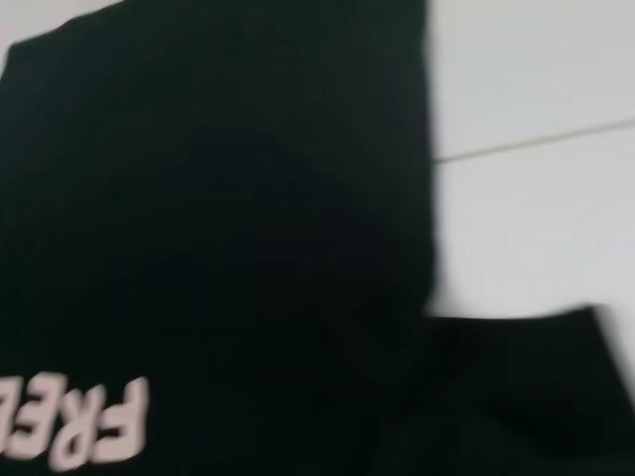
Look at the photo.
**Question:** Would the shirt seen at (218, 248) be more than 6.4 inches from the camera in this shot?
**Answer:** yes

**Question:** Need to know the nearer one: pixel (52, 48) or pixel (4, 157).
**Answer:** pixel (4, 157)

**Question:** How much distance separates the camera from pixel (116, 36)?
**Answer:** 25.9 inches

